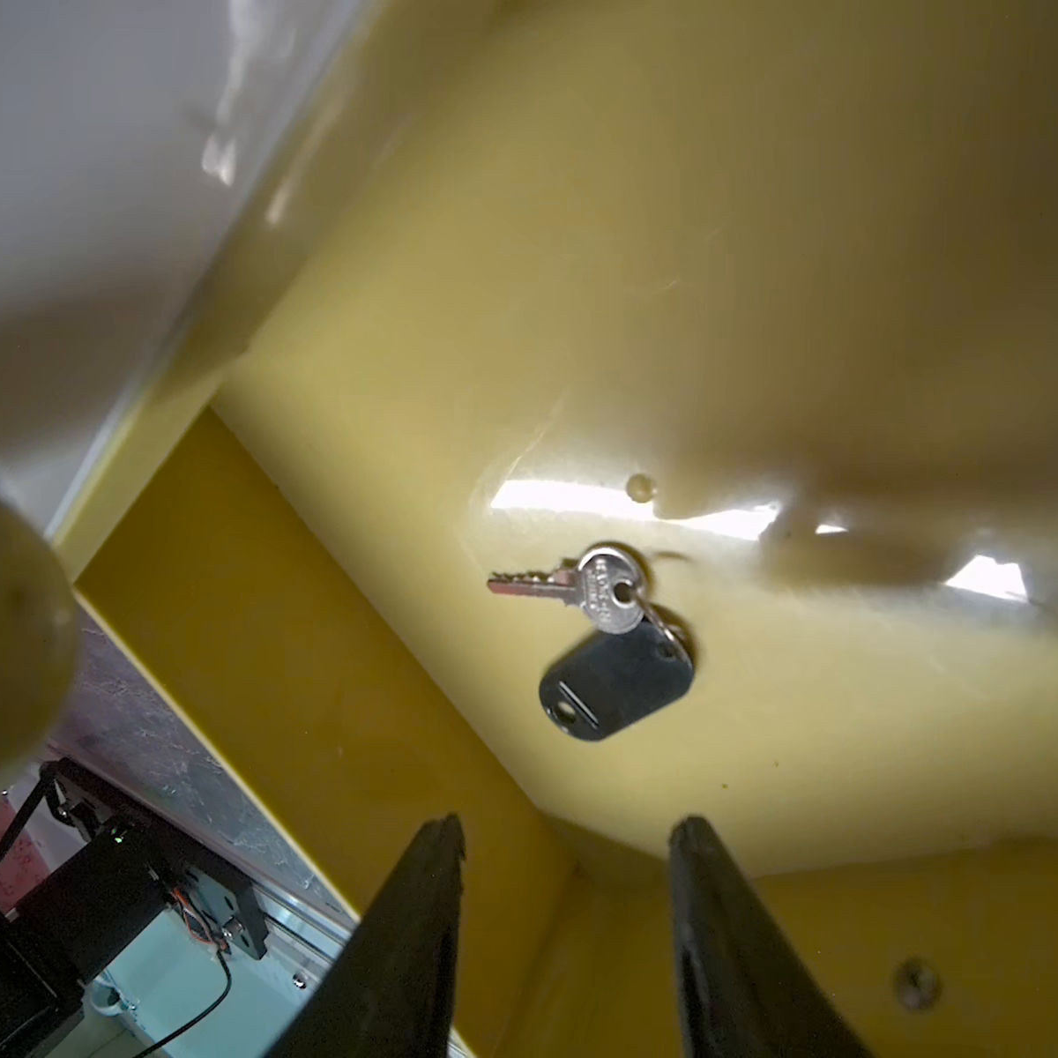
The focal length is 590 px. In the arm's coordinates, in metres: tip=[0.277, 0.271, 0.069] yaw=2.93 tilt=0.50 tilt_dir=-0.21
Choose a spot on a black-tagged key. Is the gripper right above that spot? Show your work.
Black-tagged key: pixel (629, 674)
Where the gripper would land: (665, 666)
Error right in the image ≈ -0.008 m
Error up in the image ≈ -0.005 m
Image right, in the arm's axes = (cos(yaw), sin(yaw)) = (cos(2.93), sin(2.93)) = (-0.978, 0.210)
Image up, in the arm's axes = (-sin(yaw), cos(yaw)) = (-0.210, -0.978)
Move = error right × image right + error up × image up = -0.008 × (-0.978, 0.210) + (-0.005) × (-0.210, -0.978) = (0.009, 0.003) m
New position = tip + move = (0.277, 0.271) + (0.009, 0.003) = (0.286, 0.274) m
Distance to move = √(0.009² + 0.003²) = 0.009 m
Lined up (within 0.02 m)? 0.009 < 0.02, so yes
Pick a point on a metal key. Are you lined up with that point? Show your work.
Metal key: pixel (599, 585)
Where the gripper would land: (665, 666)
Error right in the image ≈ -0.016 m
Error up in the image ≈ 0.015 m
Image right, in the arm's axes = (cos(yaw), sin(yaw)) = (cos(2.93), sin(2.93)) = (-0.978, 0.210)
Image up, in the arm's axes = (-sin(yaw), cos(yaw)) = (-0.210, -0.978)
Move = error right × image right + error up × image up = -0.016 × (-0.978, 0.210) + 0.015 × (-0.210, -0.978) = (0.012, -0.018) m
New position = tip + move = (0.277, 0.271) + (0.012, -0.018) = (0.289, 0.253) m
Distance to move = √(0.012² + (-0.018)²) = 0.022 m
Lined up (within 0.02 m)? 0.022 ≥ 0.02, so no
